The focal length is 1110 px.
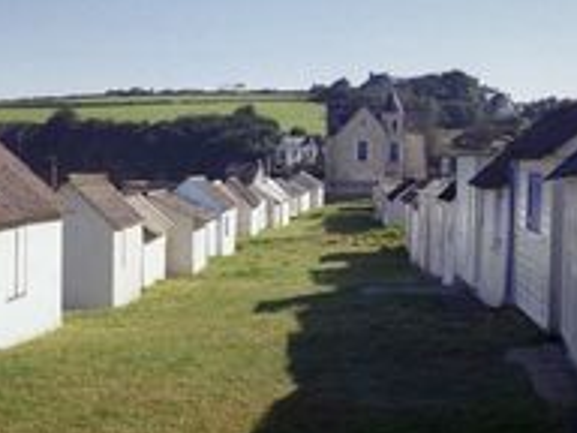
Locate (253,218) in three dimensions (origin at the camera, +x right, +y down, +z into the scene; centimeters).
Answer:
(-199, 8, 6153)

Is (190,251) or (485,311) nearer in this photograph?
(485,311)

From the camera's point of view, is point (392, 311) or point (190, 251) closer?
point (392, 311)

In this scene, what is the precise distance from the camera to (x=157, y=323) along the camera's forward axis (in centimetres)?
2424

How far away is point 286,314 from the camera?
24592mm

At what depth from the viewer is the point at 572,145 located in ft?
57.7

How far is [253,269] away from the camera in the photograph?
40.0m

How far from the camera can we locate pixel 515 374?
15.4 m

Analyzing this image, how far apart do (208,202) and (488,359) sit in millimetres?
32301

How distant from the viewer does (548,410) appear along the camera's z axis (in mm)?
12459

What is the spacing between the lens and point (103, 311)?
28.7 metres

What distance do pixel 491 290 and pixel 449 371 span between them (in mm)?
9648

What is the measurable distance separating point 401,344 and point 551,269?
268 centimetres

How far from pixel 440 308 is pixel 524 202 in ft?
14.7

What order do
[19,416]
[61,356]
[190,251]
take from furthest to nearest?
[190,251]
[61,356]
[19,416]

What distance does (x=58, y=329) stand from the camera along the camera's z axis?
23.5 m

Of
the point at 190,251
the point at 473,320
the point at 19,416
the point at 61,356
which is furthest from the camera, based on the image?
the point at 190,251

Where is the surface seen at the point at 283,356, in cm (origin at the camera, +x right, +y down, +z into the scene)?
(-11, 218, 1768)

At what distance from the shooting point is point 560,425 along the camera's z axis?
11.5m

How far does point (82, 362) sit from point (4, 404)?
13.9 feet

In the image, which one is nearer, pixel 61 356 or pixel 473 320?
pixel 61 356

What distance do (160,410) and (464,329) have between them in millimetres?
9415

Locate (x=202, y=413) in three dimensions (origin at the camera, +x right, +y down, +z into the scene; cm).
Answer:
(-97, 219, 1245)
